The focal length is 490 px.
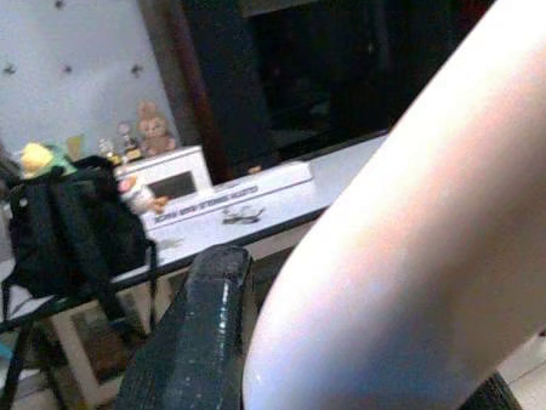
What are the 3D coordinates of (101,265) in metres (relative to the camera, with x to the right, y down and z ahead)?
(-0.339, 0.117, 0.946)

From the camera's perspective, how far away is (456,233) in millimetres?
64

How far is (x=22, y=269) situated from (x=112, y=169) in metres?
0.28

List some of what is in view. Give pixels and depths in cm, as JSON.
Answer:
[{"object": "smooth broom handle", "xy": [436, 261], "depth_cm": 6.6}]

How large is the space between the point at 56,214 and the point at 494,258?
0.95 m

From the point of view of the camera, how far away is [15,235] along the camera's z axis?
0.99 meters

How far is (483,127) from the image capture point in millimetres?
63

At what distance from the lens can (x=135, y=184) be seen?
1073mm

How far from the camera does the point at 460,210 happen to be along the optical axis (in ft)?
0.21

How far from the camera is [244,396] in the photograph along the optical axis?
6.2 centimetres

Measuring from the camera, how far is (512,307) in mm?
68

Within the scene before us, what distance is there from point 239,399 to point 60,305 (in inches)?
40.35

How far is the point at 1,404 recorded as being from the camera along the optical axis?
42.15 inches

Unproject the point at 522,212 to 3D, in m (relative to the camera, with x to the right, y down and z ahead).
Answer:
(0.031, 0.001, 0.062)

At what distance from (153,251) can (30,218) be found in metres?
0.26
